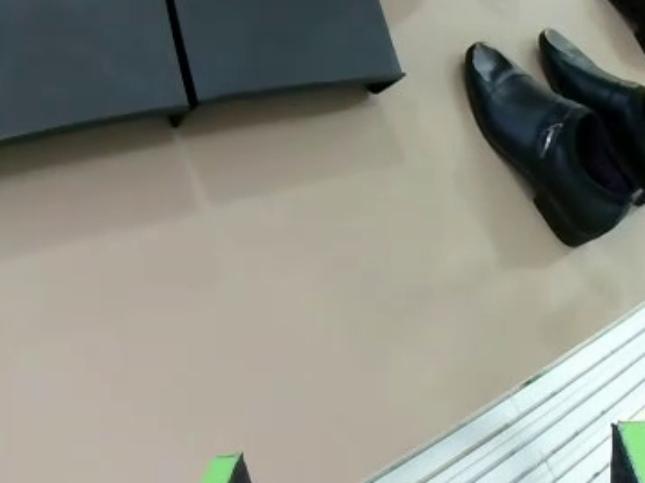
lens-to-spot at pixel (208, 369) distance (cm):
50
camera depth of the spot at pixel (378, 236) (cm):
61
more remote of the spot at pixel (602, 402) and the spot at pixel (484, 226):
spot at pixel (602, 402)
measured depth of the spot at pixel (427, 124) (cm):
70
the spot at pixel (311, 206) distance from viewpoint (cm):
60
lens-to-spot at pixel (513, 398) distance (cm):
75
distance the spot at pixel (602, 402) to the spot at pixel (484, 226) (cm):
33
